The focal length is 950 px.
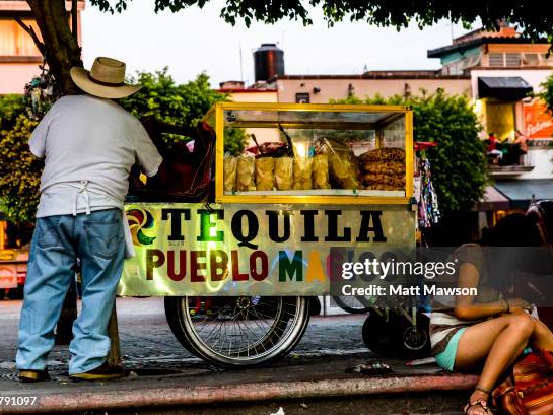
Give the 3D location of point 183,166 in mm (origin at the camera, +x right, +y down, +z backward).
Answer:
(-631, -275, -6424)

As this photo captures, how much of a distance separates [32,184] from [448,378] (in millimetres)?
22717

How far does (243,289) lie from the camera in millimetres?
6398

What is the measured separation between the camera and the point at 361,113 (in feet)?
22.7

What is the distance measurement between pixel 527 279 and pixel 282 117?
7.10 feet

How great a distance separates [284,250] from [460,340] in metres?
1.38

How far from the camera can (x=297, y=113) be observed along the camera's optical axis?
704cm

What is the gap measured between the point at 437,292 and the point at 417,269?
2.16ft

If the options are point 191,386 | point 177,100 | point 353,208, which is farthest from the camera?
point 177,100

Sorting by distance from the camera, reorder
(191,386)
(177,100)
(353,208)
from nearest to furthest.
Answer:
(191,386) < (353,208) < (177,100)

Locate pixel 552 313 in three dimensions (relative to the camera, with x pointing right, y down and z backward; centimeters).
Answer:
(203, 78, -700)

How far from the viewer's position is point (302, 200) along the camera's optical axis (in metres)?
6.51

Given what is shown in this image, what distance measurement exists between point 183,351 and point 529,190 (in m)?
38.5

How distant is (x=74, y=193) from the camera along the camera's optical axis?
5692 millimetres

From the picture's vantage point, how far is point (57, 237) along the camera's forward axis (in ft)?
18.9

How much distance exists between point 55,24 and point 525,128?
42.0 metres

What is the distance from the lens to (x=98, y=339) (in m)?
5.75

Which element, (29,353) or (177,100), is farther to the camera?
(177,100)

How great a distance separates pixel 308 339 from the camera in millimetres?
8829

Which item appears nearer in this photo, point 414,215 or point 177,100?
point 414,215

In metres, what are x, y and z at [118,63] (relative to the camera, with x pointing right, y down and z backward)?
(-1.01, -0.92, -6.07)

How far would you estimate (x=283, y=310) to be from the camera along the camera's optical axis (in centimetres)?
668
